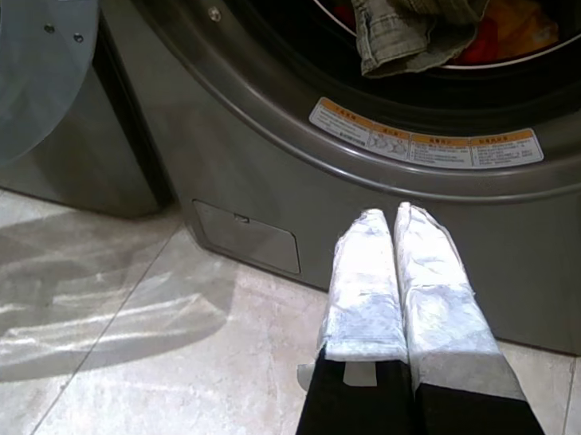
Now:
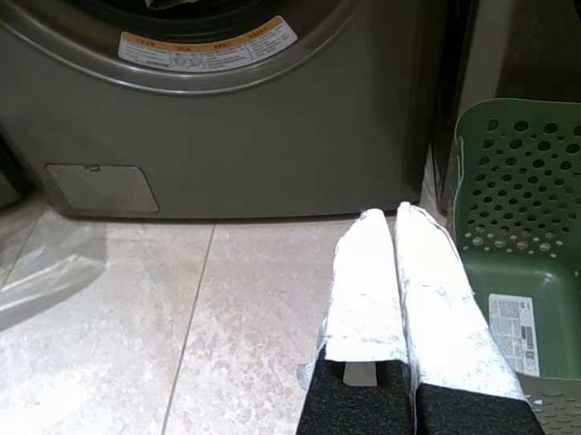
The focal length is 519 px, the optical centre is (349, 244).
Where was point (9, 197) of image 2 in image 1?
[148, 207]
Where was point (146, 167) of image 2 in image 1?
[300, 235]
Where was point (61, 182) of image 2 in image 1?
[204, 218]
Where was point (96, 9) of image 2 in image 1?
[298, 63]
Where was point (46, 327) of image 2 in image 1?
[151, 377]
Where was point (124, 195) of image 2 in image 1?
[267, 250]
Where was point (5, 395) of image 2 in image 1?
out of view
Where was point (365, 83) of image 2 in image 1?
out of view
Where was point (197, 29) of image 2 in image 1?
[414, 114]
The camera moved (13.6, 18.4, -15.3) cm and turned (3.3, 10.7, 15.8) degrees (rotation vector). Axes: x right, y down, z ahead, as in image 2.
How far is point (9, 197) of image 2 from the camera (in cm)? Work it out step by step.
In image 1: (148, 207)
Lens distortion: small
Corrected for the turn = (148, 207) rotated by (-3.3, -10.7, -15.8) degrees = (29, 310)
Shift in y = 310 - 197 = 113 px
Pixels from centre = 310 - 244 = 66 px
Depth = (focal length * move down - pixels from centre * move ahead) / shift = (519 * 18.4 - 66 * (-15.3)) / 113 = (9549.6 - (-1009.8)) / 113 = 10559.4 / 113 = 93.4 cm
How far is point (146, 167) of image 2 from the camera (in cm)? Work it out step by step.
In image 1: (300, 235)
Lens distortion: small
Corrected for the turn = (300, 235) rotated by (-3.3, -10.7, -15.8) degrees = (204, 293)
Shift in y = 293 - 167 = 126 px
Pixels from centre = 293 - 244 = 49 px
Depth = (focal length * move down - pixels from centre * move ahead) / shift = (519 * 18.4 - 49 * (-15.3)) / 126 = (9549.6 - (-749.7)) / 126 = 10299.3 / 126 = 81.7 cm
